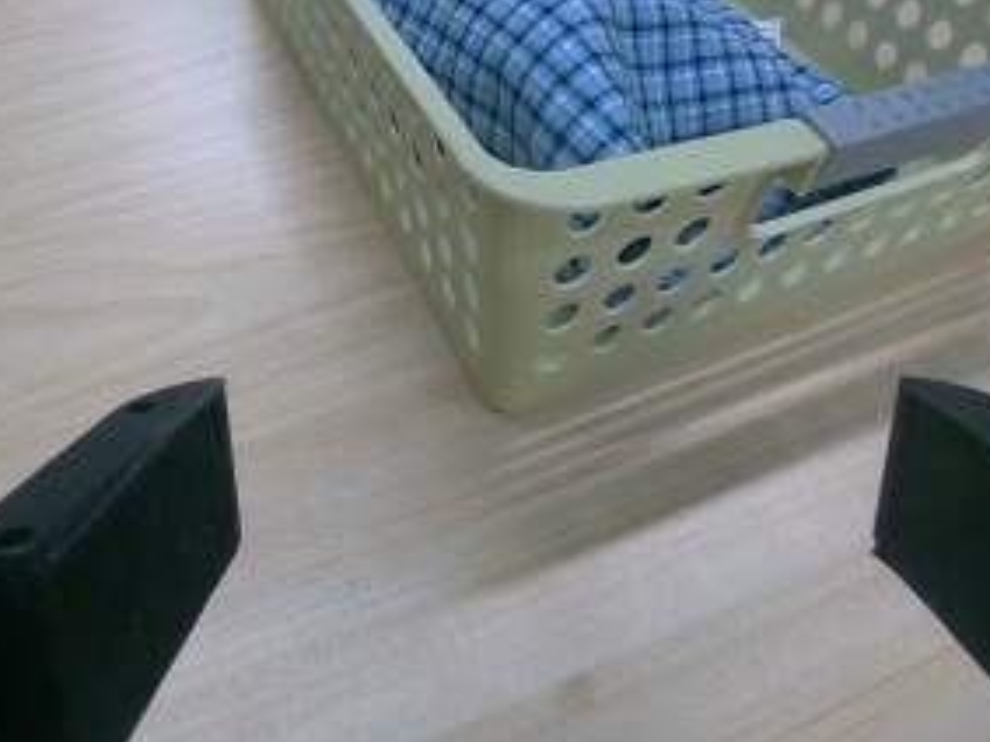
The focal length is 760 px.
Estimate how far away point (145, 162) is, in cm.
25.2
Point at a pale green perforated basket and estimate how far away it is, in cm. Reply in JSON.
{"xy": [988, 33], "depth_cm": 24.1}
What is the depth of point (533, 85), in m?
0.194
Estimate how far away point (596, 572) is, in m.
0.174
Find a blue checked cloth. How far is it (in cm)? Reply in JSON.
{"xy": [592, 64], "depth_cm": 19.1}
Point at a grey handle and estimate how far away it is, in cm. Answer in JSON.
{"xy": [897, 124], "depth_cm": 14.5}
